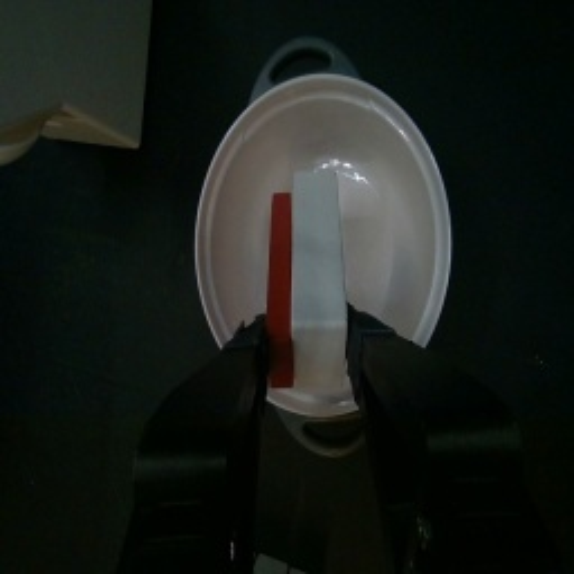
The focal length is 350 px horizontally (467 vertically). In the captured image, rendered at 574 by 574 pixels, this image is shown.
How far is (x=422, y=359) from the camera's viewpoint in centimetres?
9.6

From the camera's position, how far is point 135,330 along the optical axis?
241mm

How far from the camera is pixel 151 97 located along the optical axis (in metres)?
0.241

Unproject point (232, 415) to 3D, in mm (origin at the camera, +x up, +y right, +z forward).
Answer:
(-22, -13, 79)

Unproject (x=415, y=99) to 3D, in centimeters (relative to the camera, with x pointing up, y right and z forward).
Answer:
(8.7, 8.0, 22.0)

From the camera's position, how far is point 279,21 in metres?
0.231

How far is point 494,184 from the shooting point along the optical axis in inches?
8.42

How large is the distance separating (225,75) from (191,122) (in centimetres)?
3.3

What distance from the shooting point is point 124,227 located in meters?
0.243

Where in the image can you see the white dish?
(382, 211)

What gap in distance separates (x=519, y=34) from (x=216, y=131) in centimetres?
19.4

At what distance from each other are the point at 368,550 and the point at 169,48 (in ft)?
0.922

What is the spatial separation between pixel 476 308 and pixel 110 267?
242 millimetres

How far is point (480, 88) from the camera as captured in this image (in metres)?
0.215

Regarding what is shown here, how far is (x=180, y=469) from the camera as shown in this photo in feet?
0.231
